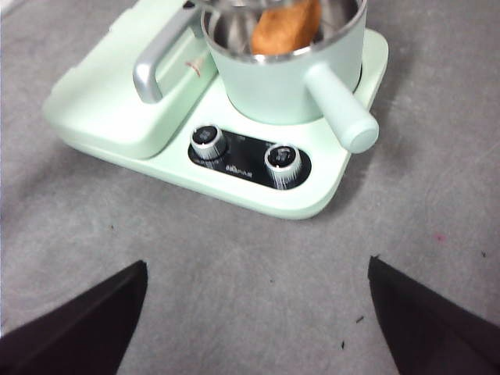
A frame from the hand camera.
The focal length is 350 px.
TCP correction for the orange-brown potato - 2.8cm right, then 8.9cm up
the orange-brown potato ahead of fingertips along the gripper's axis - 25.2cm
